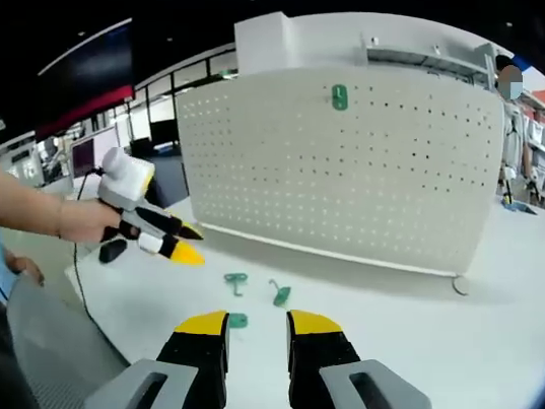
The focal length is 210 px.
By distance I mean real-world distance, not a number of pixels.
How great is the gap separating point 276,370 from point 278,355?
2.4cm

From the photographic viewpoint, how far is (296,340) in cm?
7.5

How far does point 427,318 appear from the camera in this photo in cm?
25.2

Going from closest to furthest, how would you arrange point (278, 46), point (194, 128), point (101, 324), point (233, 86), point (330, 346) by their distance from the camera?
point (330, 346), point (101, 324), point (233, 86), point (194, 128), point (278, 46)

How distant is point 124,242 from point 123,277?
0.498ft

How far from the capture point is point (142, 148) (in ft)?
8.55

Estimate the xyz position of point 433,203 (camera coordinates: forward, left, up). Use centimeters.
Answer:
(30.6, -29.0, 0.5)

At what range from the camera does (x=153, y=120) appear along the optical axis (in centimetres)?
451.5

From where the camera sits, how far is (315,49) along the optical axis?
2251mm

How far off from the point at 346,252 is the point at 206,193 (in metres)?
0.37

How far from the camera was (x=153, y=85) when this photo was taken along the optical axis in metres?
4.12

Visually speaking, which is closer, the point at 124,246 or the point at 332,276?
the point at 332,276

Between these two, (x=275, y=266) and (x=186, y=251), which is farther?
(x=275, y=266)

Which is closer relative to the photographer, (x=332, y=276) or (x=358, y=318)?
(x=358, y=318)

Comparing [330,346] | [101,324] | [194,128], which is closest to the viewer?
[330,346]

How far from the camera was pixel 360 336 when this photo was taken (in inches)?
9.98

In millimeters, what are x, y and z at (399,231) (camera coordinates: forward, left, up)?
(356, -242, -50)

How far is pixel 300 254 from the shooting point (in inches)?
18.00

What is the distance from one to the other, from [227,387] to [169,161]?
2.52m

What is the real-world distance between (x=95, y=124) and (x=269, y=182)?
2.780ft

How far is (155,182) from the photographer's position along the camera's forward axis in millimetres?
2475

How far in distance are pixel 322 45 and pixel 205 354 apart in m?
3.10

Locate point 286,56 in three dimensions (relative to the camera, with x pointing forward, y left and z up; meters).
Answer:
(2.253, -0.212, 1.877)
